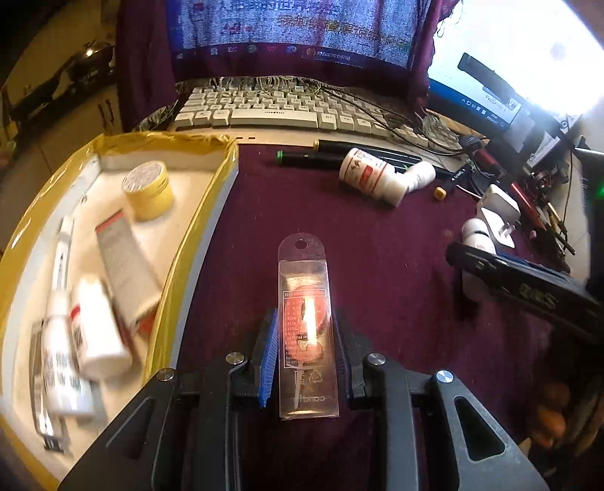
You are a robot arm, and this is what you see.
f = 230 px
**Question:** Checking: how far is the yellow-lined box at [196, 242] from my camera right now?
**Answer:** 4.8 inches

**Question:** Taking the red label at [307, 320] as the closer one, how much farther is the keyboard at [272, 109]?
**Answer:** 5.2 inches

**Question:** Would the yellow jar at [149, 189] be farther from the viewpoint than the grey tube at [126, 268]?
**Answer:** Yes

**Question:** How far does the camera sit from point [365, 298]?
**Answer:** 5.7 inches

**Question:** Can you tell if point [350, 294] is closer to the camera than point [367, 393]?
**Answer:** No

